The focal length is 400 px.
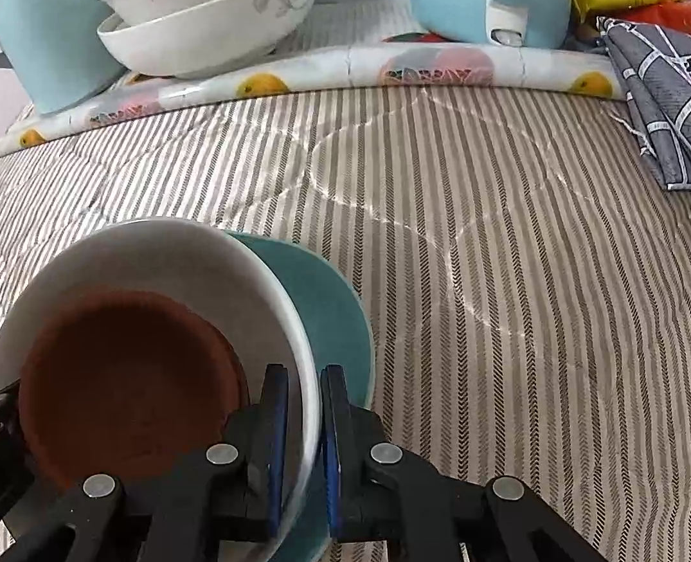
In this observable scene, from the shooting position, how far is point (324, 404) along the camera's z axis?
0.099 m

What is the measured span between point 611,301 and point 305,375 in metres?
0.161

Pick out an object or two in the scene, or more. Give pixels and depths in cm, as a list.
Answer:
- light blue jug (38, 11): 21.5 cm
- white bowl (166, 256): 13.2 cm
- brown bowl (128, 371): 11.8 cm
- teal plate (328, 301): 14.0 cm

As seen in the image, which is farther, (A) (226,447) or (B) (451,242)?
(B) (451,242)

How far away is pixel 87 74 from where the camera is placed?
294 millimetres

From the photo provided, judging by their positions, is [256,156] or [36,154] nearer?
[256,156]

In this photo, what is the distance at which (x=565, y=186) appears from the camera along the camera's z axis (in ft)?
0.670

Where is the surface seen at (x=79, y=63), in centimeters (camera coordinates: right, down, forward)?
(-25.7, -21.7, 28.1)

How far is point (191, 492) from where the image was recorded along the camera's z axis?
2.48 inches

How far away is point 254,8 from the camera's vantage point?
21.5 cm

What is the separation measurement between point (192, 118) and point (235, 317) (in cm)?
20.6

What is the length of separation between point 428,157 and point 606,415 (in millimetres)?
168

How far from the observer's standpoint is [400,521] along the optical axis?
62 millimetres

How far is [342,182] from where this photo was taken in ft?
0.713

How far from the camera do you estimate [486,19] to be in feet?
0.772

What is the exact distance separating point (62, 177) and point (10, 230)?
2.56 inches

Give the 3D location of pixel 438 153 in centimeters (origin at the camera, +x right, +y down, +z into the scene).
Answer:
(5.6, -7.5, 22.1)

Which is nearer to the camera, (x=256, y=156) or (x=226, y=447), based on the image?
(x=226, y=447)
